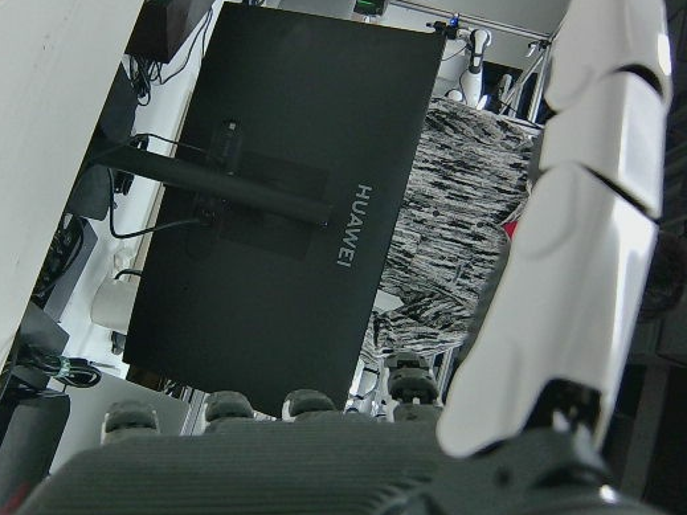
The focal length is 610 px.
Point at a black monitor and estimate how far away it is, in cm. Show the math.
Location: (306, 115)
Endpoints: (193, 386), (296, 13)
Span in pixels = √((296 − 193)² + (386 − 13)²) = 387 px
Real span ≈ 52.4 cm
Depth = focal length × real span / span in pixels = 610 × 52.4 / 387 = 82.6 cm
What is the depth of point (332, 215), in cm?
78.9
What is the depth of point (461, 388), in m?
0.091
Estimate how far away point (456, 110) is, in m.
1.372
